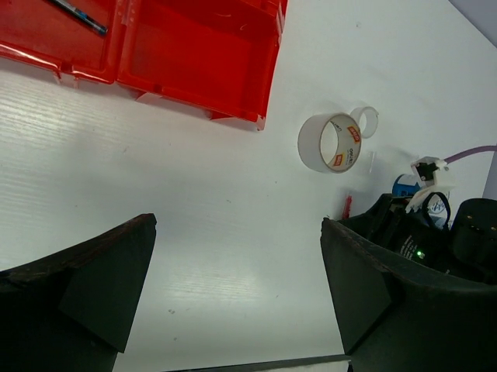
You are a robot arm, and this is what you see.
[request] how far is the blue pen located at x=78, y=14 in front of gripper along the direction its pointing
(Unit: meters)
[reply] 0.233 m.
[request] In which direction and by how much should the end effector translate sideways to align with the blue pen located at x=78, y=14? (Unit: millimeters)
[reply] 161 mm left.
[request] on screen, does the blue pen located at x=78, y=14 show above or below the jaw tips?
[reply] Above.
